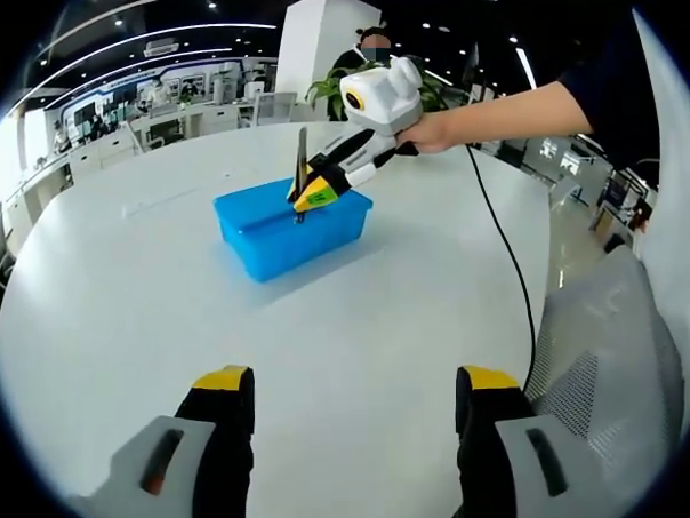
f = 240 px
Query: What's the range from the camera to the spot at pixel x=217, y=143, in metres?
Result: 0.676
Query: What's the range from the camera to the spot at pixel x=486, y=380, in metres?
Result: 0.079
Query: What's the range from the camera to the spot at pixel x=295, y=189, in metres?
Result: 0.264
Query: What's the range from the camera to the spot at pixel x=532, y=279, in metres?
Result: 0.299
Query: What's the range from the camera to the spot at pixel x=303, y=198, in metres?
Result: 0.251
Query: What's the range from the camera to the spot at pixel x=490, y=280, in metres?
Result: 0.284
